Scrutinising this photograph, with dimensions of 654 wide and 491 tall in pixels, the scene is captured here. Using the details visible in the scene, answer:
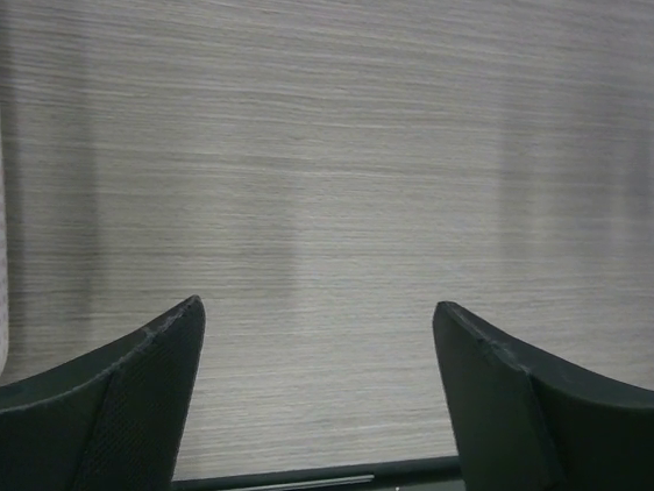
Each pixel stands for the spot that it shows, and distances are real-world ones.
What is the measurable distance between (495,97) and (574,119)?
0.079 meters

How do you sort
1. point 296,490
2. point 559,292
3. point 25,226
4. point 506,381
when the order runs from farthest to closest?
1. point 559,292
2. point 296,490
3. point 25,226
4. point 506,381

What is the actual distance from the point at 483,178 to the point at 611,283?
15.7 cm

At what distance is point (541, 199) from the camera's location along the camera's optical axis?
0.382 m

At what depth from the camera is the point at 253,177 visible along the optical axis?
0.327m

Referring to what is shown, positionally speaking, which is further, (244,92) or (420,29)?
(420,29)

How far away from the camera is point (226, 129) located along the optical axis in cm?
32.2

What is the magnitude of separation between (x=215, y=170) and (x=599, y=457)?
0.295 metres

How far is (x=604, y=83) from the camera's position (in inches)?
15.58

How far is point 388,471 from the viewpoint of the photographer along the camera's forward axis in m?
0.352

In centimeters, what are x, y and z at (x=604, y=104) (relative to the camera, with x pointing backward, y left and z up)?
(-39.6, -24.3, 12.4)

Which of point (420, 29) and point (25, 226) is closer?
point (25, 226)

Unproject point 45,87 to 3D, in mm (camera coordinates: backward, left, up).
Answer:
(-296, 181, 102)

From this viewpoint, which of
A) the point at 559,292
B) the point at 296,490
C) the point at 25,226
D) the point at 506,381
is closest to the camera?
the point at 506,381

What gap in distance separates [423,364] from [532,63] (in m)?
0.265

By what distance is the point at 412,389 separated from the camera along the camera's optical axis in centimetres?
35.6

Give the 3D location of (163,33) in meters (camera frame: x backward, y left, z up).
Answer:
(-0.312, 0.111, 0.144)

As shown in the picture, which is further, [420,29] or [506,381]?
[420,29]

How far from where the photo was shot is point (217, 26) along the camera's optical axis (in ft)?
1.050

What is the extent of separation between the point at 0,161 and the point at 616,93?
1.562 feet

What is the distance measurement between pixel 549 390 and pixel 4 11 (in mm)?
365

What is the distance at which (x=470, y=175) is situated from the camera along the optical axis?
1.203 feet

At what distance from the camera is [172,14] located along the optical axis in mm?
313
